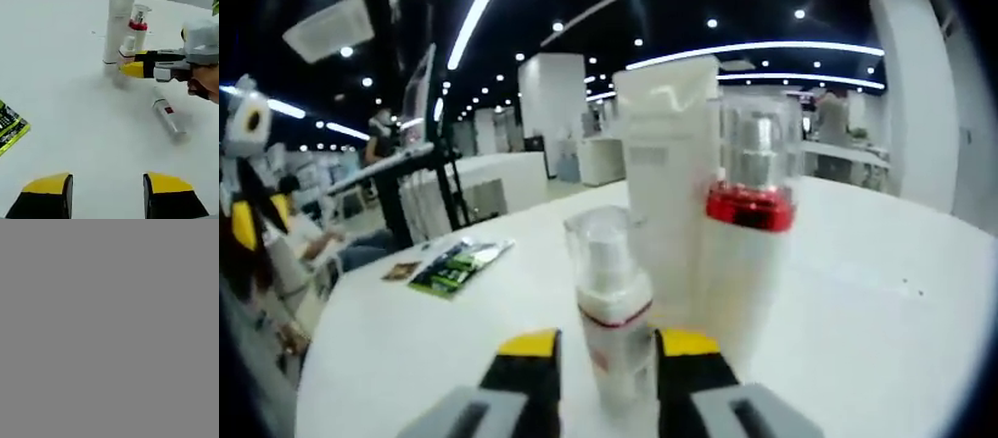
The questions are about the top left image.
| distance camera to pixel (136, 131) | 34 centimetres |
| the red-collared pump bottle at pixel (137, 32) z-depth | 37 centimetres |
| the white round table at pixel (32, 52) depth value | 46 centimetres |
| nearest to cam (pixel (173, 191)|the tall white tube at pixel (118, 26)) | Pixel (173, 191) |
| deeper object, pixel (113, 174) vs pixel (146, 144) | Pixel (146, 144) |
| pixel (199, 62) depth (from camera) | 29 centimetres |
